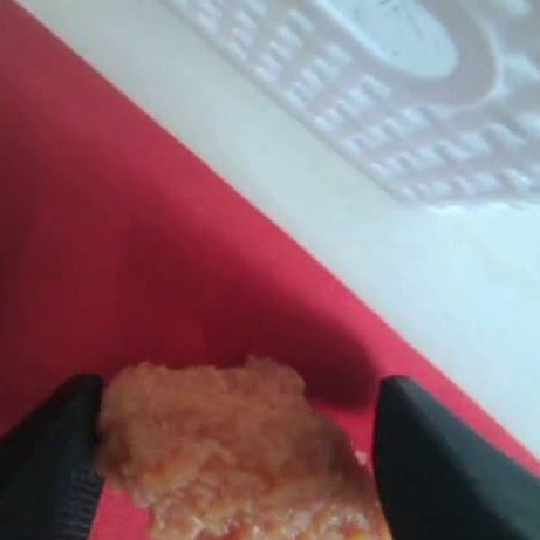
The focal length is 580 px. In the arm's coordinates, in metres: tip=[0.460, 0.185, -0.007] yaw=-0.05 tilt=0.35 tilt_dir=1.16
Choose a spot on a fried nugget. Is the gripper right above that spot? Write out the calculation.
Fried nugget: at (229, 450)
Spot straight below the gripper: (245, 420)
Offset right in the picture ≈ -0.005 m
Offset up in the picture ≈ -0.001 m
Picture right, in the arm's axes = (cos(yaw), sin(yaw)) = (cos(-0.05), sin(-0.05)) = (0.999, -0.050)
Picture up, in the arm's axes = (-sin(yaw), cos(yaw)) = (0.050, 0.999)
Move = offset right · picture right + offset up · picture up = -0.005 · (0.999, -0.050) + (-0.001) · (0.050, 0.999) = (-0.005, -0.001) m
Target = tip + move = (0.460, 0.185) + (-0.005, -0.001) = (0.455, 0.184) m
Distance to move = √((-0.005)² + (-0.001)²) = 0.005 m
Lined up (within 0.02 m)? 0.005 < 0.02, so yes
